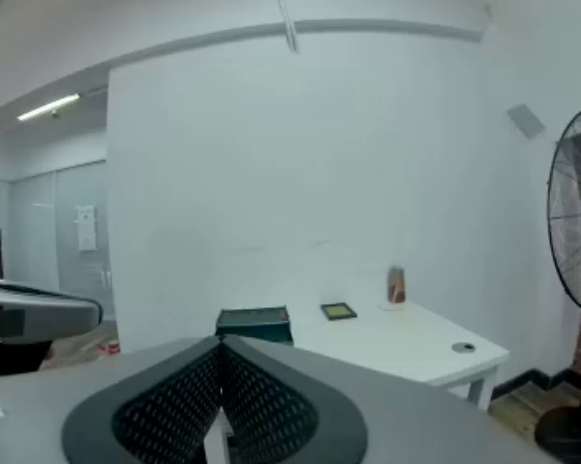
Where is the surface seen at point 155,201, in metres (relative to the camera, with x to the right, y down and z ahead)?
(-0.616, -0.141, 1.025)

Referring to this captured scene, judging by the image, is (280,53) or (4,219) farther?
(4,219)

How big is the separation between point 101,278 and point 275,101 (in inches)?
136.43

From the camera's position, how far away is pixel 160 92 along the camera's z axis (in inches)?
40.26

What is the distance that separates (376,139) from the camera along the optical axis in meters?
1.115

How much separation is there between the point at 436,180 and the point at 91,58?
1951mm

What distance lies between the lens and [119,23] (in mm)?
943

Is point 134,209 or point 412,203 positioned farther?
point 412,203

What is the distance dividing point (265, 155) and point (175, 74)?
0.649 meters

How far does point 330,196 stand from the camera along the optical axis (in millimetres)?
1095

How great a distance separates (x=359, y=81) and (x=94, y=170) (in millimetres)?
3625

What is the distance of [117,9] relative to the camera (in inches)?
37.04

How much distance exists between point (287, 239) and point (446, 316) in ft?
2.839

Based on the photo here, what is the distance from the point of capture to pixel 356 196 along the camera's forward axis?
1105 millimetres

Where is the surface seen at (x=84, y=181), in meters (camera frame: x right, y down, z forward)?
(-3.012, -0.750, 2.828)

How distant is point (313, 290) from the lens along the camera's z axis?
3.573 ft

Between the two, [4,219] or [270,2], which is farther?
[4,219]

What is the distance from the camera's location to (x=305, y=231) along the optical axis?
1.085 m

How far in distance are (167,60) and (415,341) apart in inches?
63.34

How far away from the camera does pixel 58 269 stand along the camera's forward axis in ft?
9.231

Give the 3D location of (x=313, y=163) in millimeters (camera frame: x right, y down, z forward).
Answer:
(106, -297, 1088)
